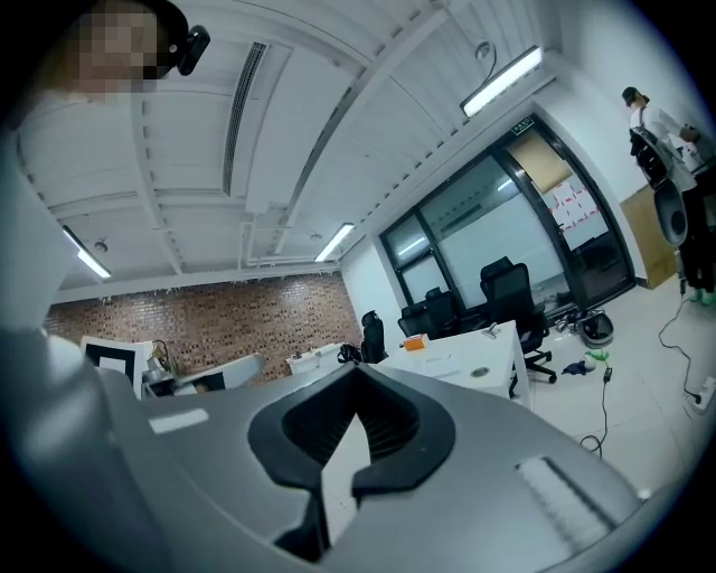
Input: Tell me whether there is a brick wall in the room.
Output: Yes, there is a brick wall at the back of the room.
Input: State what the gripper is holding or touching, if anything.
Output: The gripper doesn't appear to be holding or touching any object.
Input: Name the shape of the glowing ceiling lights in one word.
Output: Rectangular
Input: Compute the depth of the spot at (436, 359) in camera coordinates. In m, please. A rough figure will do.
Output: Around 0.7 m.
